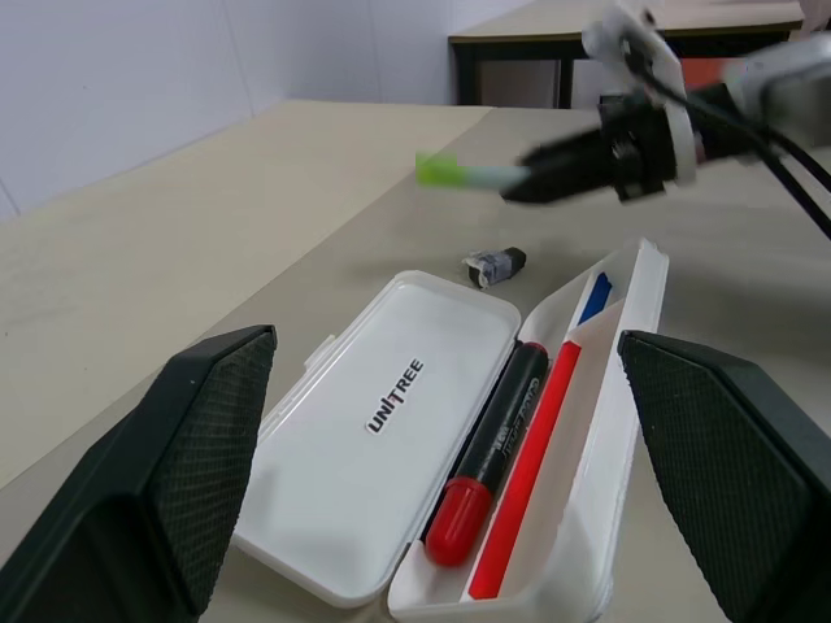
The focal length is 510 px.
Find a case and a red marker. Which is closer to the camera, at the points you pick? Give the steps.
Case: at (359, 447), depth ≈ 24.2 cm
Red marker: at (471, 487), depth ≈ 20.3 cm
Comparison: 20.3 < 24.2
Closer: red marker
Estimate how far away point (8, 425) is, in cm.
29.9
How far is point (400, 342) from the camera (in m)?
0.30
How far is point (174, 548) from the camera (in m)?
0.06
